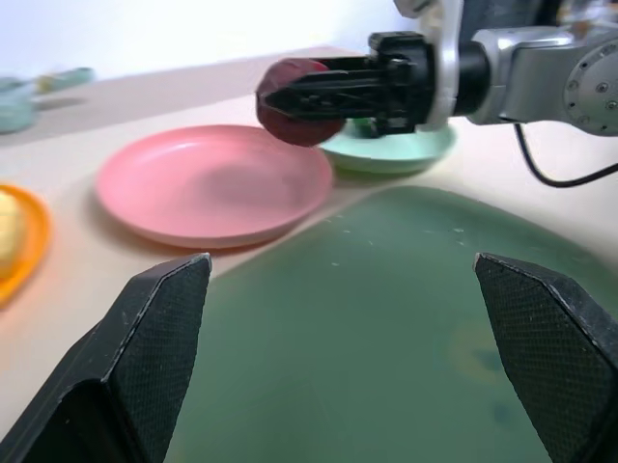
Estimate depth: the point at 507,71.
A) 11 cm B) 25 cm
B)

Which of the point at 182,272 and the point at 427,121 is at the greater distance from the camera?
A) the point at 182,272 B) the point at 427,121
B)

ok so the point at 118,325 and the point at 385,128, which one is further away from the camera in this shot
A) the point at 118,325 B) the point at 385,128
B)

